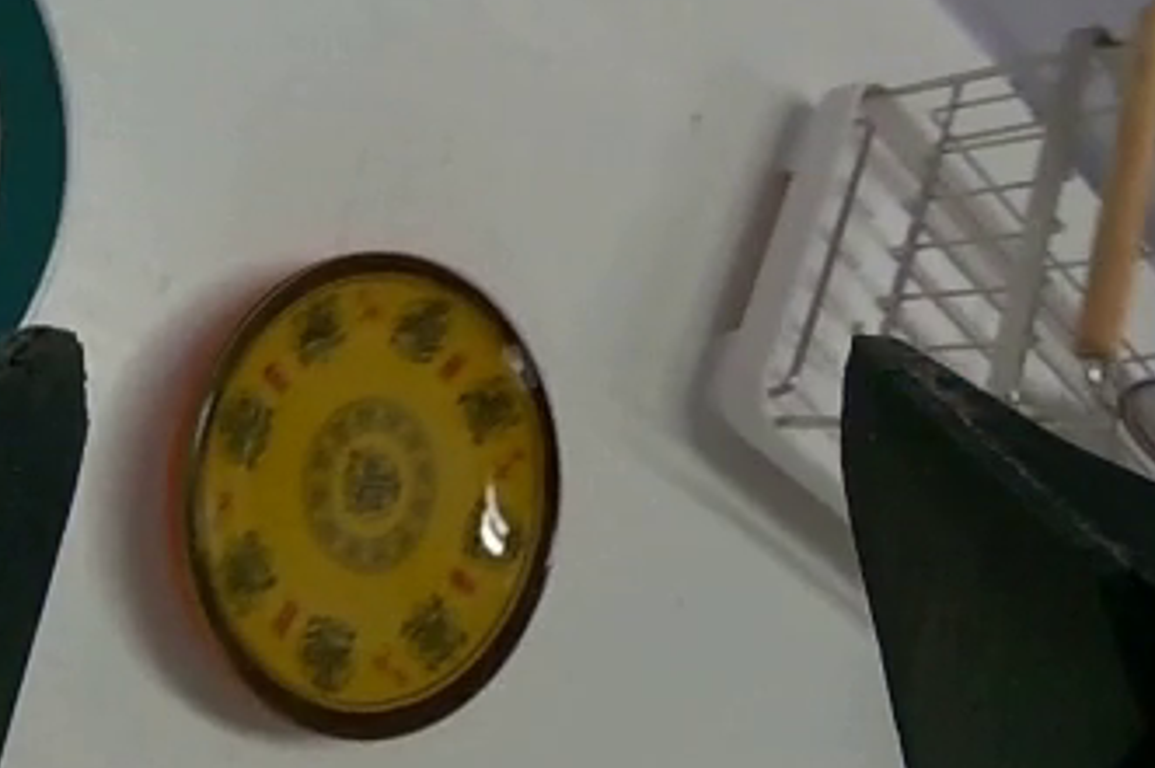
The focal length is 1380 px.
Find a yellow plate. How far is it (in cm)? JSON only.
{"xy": [371, 483], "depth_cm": 44.4}
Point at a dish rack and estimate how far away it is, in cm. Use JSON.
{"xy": [961, 214], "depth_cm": 67.7}
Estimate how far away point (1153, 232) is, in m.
0.87
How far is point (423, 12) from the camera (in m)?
0.50
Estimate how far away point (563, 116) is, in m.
0.54
